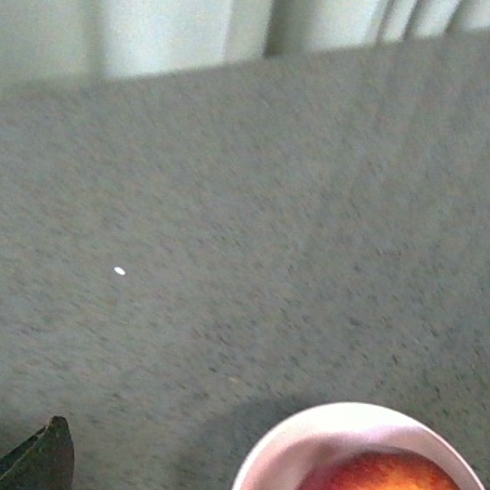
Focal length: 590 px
Forward gap along the tool axis between gripper tips and the bowl @ <319, 435>?
(A) 33.5 cm
(B) 51.3 cm
(C) 14.3 cm
(D) 21.9 cm
C
lateral delta fingertips to the bowl @ <319, 435>
(A) right by 2.5 cm
(B) left by 2.5 cm
A
